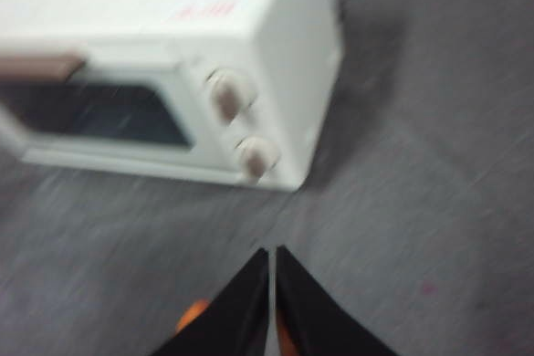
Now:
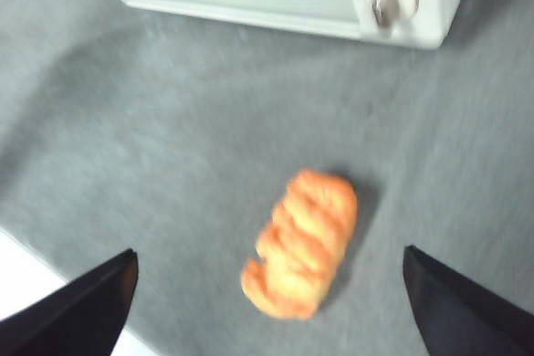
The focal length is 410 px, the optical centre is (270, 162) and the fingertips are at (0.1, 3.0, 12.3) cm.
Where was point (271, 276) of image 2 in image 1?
out of view
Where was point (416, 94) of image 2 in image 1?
[289, 227]
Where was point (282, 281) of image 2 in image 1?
out of view
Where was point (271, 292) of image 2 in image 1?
out of view
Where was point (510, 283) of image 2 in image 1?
out of view
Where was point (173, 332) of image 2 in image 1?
out of view
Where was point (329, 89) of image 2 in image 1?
[217, 227]
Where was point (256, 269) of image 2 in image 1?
out of view
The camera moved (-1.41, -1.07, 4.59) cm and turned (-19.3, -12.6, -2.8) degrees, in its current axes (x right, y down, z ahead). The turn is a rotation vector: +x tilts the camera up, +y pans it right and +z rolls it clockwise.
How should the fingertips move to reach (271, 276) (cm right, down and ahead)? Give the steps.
Same point in image 1: out of view, so can't triangulate
Estimated depth ≈ 28.4 cm
Right of the camera = (x - centre x) · depth / focal length = (271 - 270) · 28.4 / 410 = 0.1 cm
Down from the camera = (y - centre y) · depth / focal length = (276 - 162) · 28.4 / 410 = 7.9 cm
Offset = (right, down, depth) - fingertips = (0.1, 7.9, 28.4) - (0.1, 3.0, 12.3) = (0.0, 4.9, 16.1) cm
Between the fingers? no
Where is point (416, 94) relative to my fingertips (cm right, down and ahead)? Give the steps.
Same point in image 1: (289, 227)
Lens distortion: small
Corrected for the turn = (289, 227) rotated by (19.3, 12.6, 2.8) degrees = (383, 90)
Parallax in x = 383 - 416 = -33 px
Pixels from centre = 383 - 270 = 113 px
Depth = (focal length · move right - pixels from centre · move ahead) / parallax = (410 · (-1.41) - 113 · 4.59) / (-33) = (-578.1 - 518.67) / (-33) = -1096.77 / (-33) = 33.2 cm
Right of the camera = (x - centre x) · depth / focal length = (416 - 270) · 33.2 / 410 = 11.8 cm
Down from the camera = (y - centre y) · depth / focal length = (94 - 162) · 33.2 / 410 = -5.5 cm
Offset = (right, down, depth) - fingertips = (11.8, -5.5, 33.2) - (0.1, 3.0, 12.3) = (11.7, -8.5, 20.9) cm
Between the fingers? no
